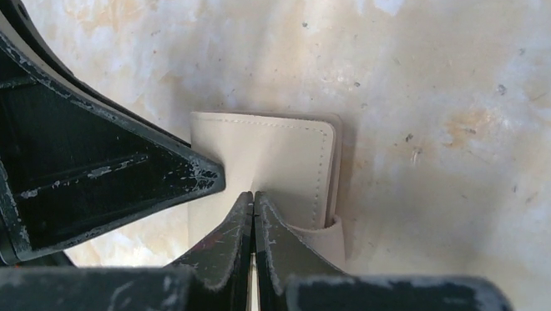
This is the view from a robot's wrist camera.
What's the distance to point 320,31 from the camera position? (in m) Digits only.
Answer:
0.148
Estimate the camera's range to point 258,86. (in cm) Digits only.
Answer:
16.9
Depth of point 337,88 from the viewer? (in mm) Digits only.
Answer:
145
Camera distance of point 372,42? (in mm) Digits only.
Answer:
136
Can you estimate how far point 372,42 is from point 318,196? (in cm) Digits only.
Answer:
6.1
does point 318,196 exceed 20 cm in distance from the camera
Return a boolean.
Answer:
False
